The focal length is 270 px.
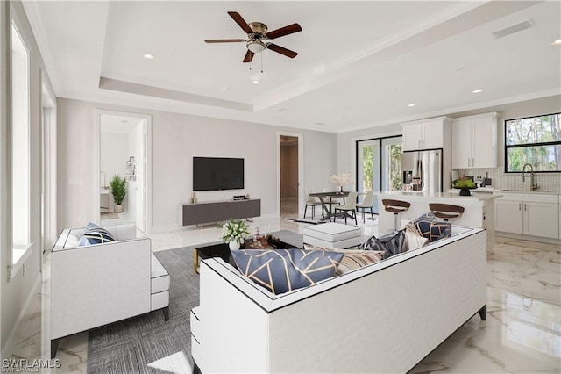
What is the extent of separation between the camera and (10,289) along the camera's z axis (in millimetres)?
1958

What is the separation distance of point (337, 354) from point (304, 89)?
4.25 m

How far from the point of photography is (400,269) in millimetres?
1347

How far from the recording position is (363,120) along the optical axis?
24.2 ft

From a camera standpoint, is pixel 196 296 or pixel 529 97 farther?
pixel 529 97

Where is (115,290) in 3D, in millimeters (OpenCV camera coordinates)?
(-1179, 735, 1960)

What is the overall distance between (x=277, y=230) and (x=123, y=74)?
3925 mm

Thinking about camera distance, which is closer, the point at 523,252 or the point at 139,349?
the point at 139,349

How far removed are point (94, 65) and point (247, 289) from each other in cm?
388

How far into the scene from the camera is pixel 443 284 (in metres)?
1.66

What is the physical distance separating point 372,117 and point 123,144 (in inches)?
308

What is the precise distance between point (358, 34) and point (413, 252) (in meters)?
2.71

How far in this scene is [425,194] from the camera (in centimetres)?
448

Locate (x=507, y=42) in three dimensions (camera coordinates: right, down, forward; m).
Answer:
(2.56, -1.63, 3.11)

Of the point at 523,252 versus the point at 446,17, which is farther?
the point at 523,252

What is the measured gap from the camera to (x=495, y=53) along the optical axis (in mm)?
3396

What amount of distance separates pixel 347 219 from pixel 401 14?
536 cm

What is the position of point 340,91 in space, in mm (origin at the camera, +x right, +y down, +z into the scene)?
(1024, -1621, 4684)

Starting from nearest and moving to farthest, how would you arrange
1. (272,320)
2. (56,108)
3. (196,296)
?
(272,320) → (196,296) → (56,108)

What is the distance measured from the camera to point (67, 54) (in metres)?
3.18

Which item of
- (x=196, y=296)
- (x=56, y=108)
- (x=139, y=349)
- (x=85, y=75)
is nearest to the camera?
(x=139, y=349)

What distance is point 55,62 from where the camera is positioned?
3.40 m

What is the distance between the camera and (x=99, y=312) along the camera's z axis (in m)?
1.92
